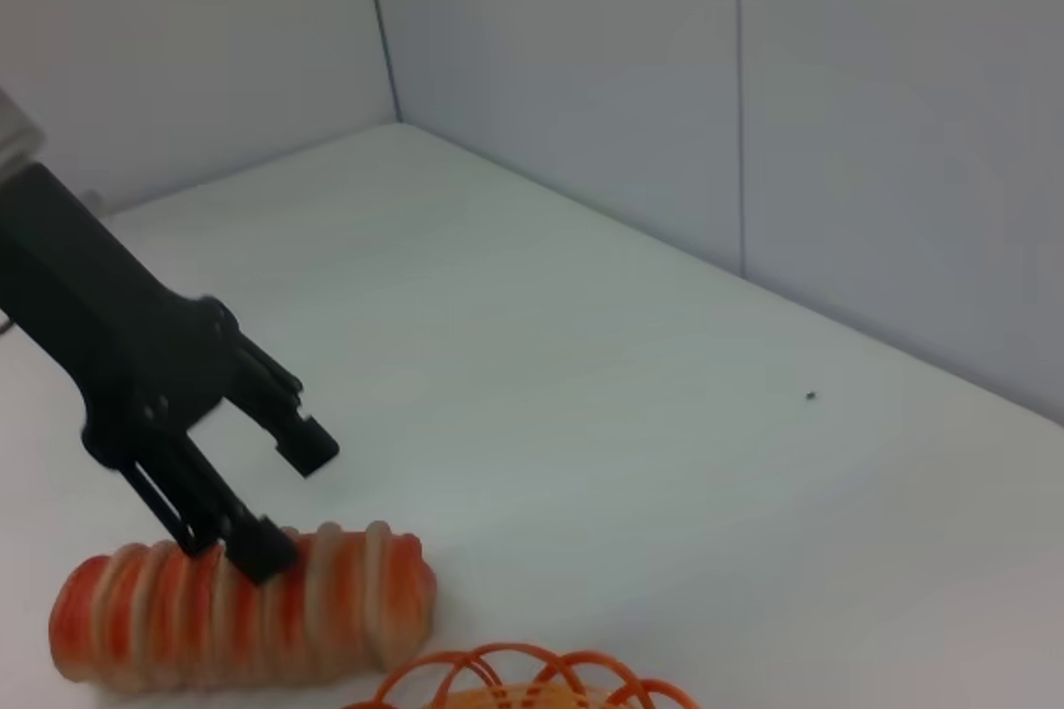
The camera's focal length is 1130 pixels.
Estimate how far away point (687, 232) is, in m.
0.717
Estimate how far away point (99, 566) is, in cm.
48.0
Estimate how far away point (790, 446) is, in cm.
53.4
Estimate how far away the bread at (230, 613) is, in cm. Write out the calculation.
Actual span ≈ 15.6 cm
Edges: (49, 633), (435, 592)
Span in pixels = √((435 - 49)² + (633 - 592)²) = 388 px
Depth = focal length × actual span / span in pixels = 1130 × 15.6 / 388 = 45.4 cm
